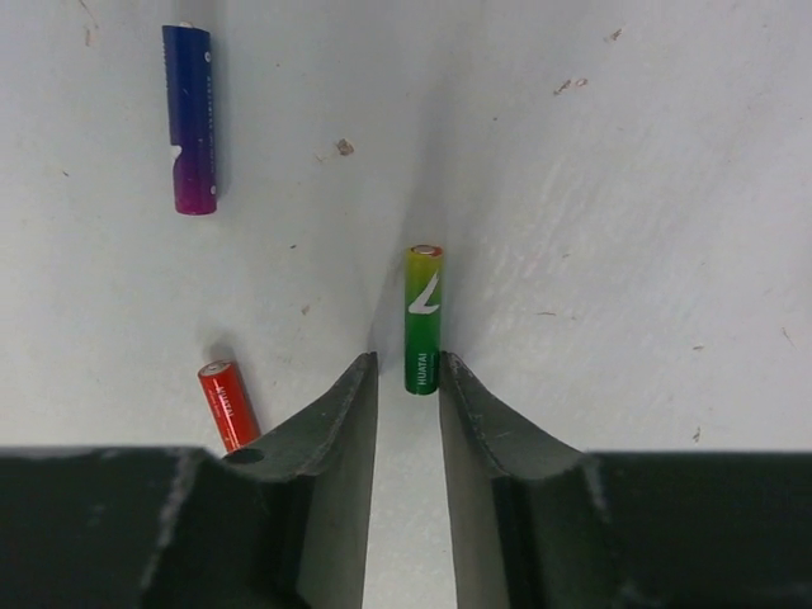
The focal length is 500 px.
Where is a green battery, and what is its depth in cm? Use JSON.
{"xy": [424, 259], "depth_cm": 13.3}
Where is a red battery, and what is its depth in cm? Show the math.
Pixel: (221, 381)
Endpoints: (212, 410), (245, 398)
Apparent span = √((245 - 212)² + (410 - 398)²) = 35 px
Real span ≈ 1.0 cm
Depth = focal length · real span / apparent span = 500 · 1.0 / 35 = 14.3 cm
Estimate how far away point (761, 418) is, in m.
0.16
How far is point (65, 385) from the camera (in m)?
0.15
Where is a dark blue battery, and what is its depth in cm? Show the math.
Pixel: (187, 45)
Endpoints: (185, 27), (198, 214)
Apparent span = √((198 - 185)² + (214 - 27)²) = 187 px
Real span ≈ 4.3 cm
Depth = focal length · real span / apparent span = 500 · 4.3 / 187 = 11.5 cm
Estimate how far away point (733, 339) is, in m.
0.15
